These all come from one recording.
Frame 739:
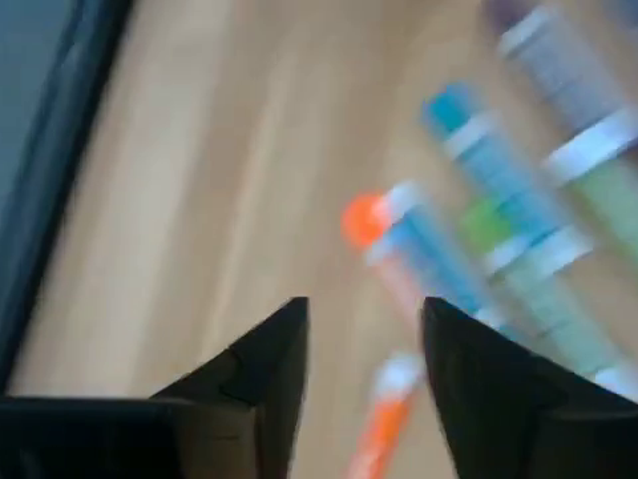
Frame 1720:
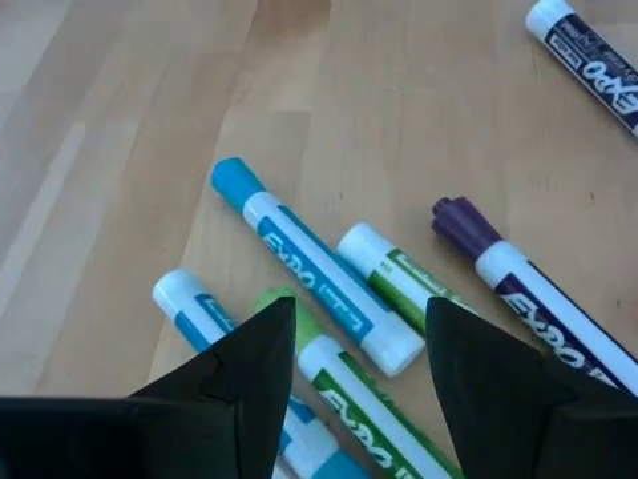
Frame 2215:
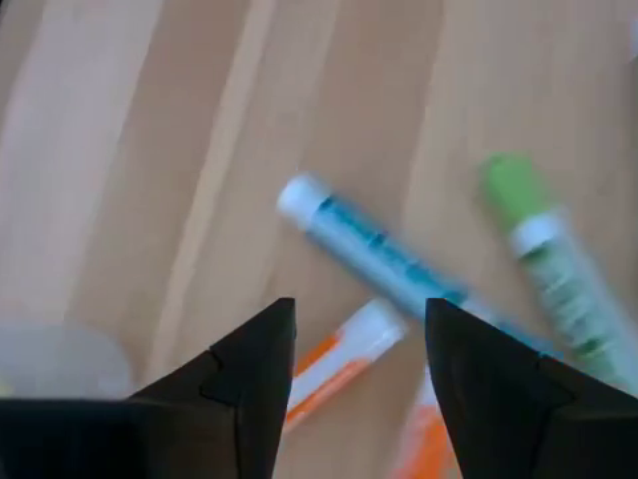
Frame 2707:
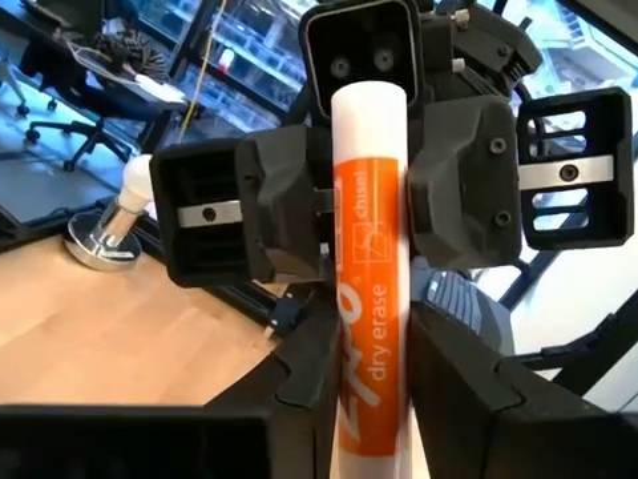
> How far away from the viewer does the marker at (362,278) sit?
around 0.095 m
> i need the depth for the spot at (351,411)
around 0.094 m
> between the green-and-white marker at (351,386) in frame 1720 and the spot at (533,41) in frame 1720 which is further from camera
the spot at (533,41) in frame 1720
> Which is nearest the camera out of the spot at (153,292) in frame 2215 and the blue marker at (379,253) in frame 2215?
the blue marker at (379,253) in frame 2215
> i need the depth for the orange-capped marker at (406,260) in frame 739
around 0.247 m
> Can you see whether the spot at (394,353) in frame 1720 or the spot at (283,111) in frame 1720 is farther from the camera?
the spot at (283,111) in frame 1720
